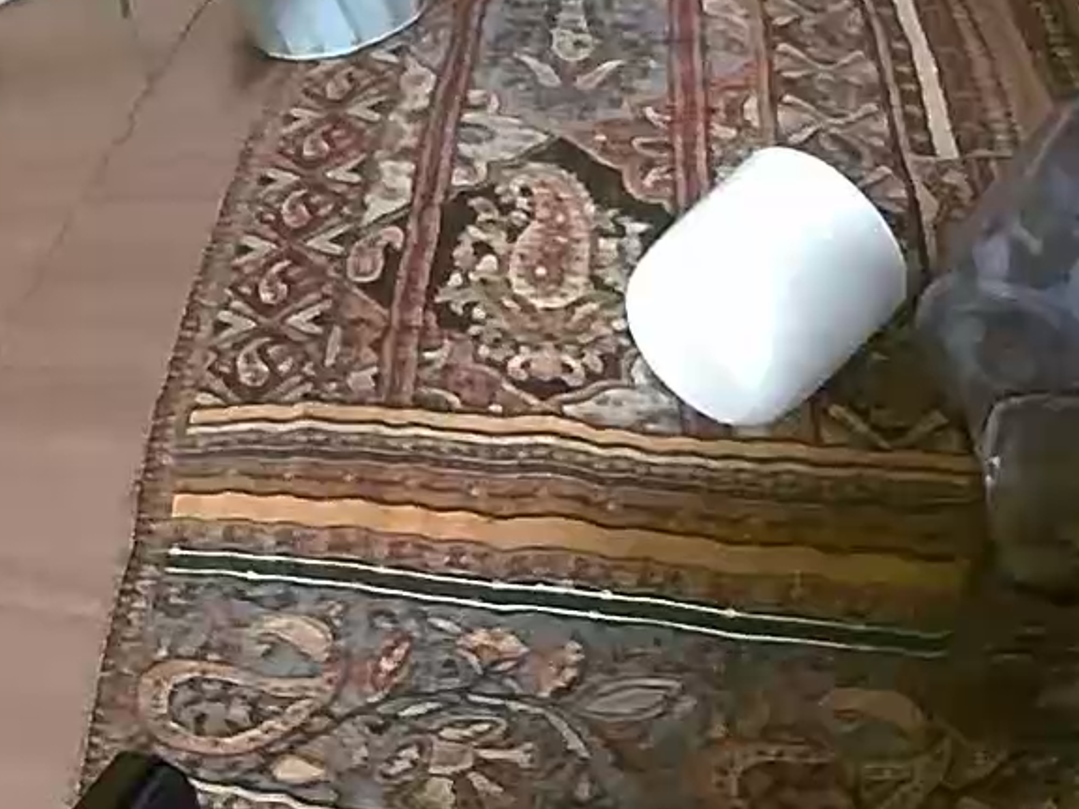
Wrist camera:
**When the white cup is dragged toward the photo's centre, which side of it leads, left or right? Return JSON.**
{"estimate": "left"}

**Hit the white cup from its left side, as seen in the image: would it move toward the picture's middle? Return JSON.**
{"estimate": "no"}

